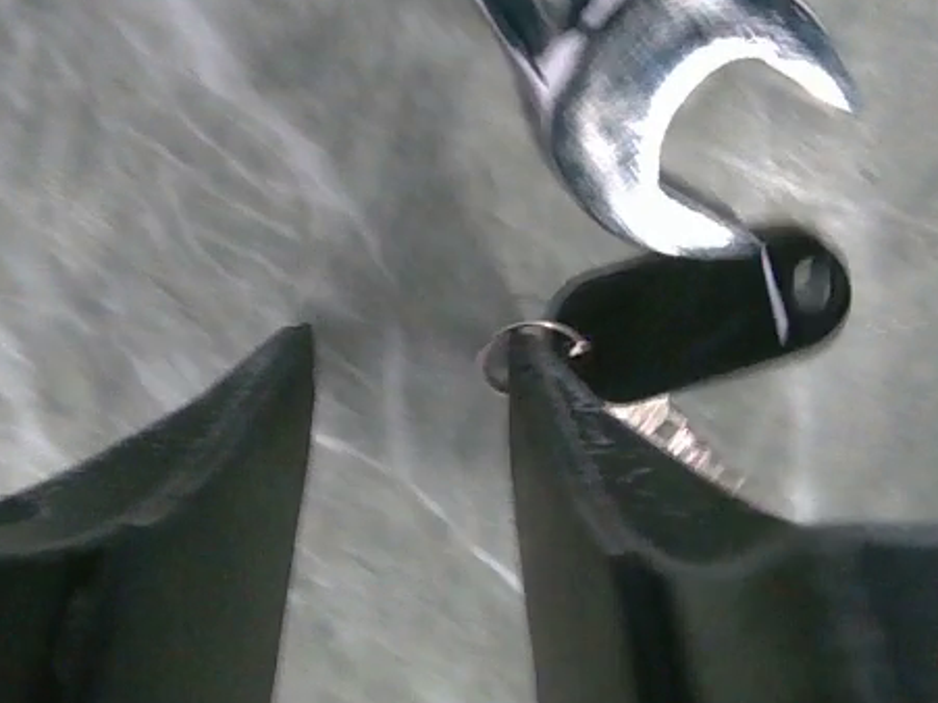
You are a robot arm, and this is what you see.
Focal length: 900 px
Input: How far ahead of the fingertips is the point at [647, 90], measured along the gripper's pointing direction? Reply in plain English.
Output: Moving straight along its axis, the tool tip reaches the level of the point at [647, 90] after 0.019 m.
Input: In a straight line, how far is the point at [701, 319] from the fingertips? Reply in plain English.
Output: The point at [701, 319] is located 0.049 m from the end effector's fingertips.
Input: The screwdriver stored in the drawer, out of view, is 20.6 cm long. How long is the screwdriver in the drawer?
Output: 20.6 cm
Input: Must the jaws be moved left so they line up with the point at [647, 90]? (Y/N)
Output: N
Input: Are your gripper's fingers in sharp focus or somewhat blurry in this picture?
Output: Somewhat blurry
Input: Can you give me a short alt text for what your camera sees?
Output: A shiny metal wrench end and a black object with a metal ring lie on a grey marbled surface beyond two dark gripper fingers.
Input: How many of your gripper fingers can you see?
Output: Two
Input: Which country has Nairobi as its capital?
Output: Kenya
